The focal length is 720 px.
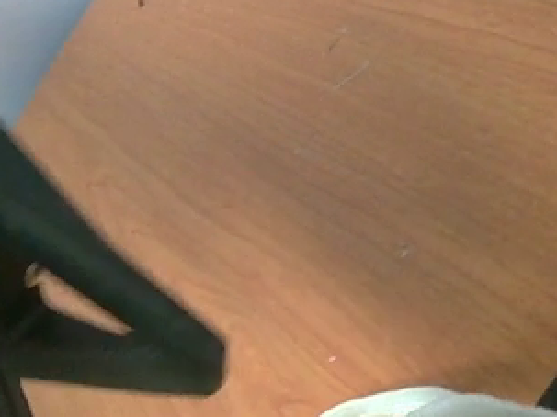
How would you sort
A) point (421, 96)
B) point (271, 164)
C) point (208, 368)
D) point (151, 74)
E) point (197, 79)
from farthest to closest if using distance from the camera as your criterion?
point (151, 74) > point (197, 79) > point (271, 164) > point (421, 96) > point (208, 368)

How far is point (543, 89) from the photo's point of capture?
26.4 centimetres

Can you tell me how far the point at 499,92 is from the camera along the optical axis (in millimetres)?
278

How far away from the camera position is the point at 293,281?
311mm

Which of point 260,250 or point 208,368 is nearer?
point 208,368

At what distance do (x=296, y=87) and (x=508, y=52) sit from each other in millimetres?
117

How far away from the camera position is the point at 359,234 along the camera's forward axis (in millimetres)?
296

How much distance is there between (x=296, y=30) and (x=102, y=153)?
176mm

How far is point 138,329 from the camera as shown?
0.152m

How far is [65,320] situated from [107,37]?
0.442 m

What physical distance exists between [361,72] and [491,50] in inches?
2.67

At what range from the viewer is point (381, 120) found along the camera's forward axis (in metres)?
0.317

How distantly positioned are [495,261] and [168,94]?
0.910 feet

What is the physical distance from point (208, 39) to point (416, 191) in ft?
0.729

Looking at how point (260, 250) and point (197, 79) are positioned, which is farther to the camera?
point (197, 79)

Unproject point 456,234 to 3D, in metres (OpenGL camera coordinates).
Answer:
(0.065, -0.010, -0.262)

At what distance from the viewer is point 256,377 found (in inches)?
11.82

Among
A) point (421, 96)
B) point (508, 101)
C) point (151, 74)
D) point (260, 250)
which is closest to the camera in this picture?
point (508, 101)

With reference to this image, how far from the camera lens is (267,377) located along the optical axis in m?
0.296

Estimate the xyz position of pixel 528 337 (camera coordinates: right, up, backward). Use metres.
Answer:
(0.079, -0.041, -0.225)

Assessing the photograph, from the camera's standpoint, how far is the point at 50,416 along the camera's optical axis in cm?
40.0

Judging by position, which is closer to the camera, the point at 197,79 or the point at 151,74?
the point at 197,79

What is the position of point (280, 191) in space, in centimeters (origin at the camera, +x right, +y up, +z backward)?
(0.1, 0.7, -34.3)
